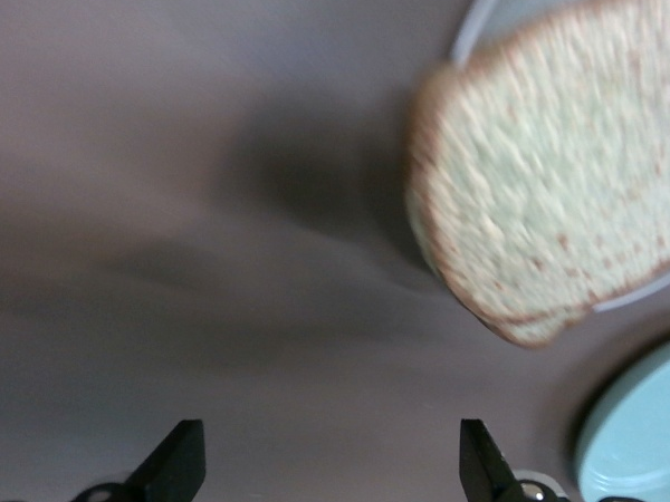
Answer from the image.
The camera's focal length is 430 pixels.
Which way to the blue plate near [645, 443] from the tool tip, left or right?
(A) right
(B) left
Answer: A
How far forward of the tool tip is the blue plate, along the tool axis?
(A) 2.6 centimeters
(B) 9.4 centimeters
(C) 4.9 centimeters
(D) 18.1 centimeters
Answer: D
